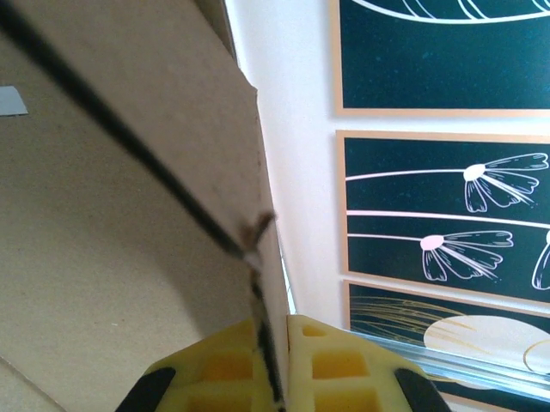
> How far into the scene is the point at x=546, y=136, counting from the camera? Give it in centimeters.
About 37.3 cm from the camera.
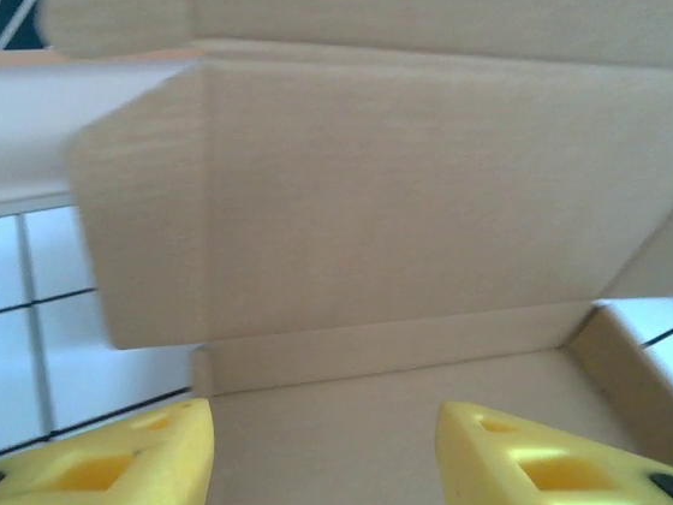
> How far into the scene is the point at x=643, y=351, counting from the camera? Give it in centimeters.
About 31.7 cm from the camera.
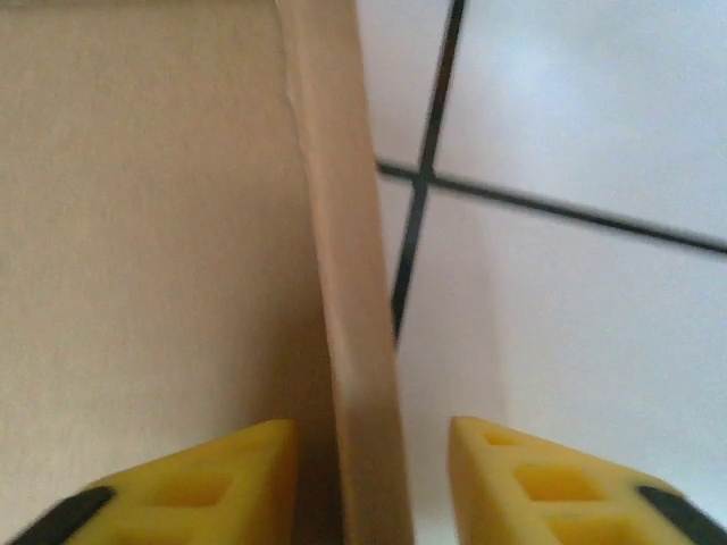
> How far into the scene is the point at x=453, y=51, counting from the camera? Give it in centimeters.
About 11.0 cm from the camera.
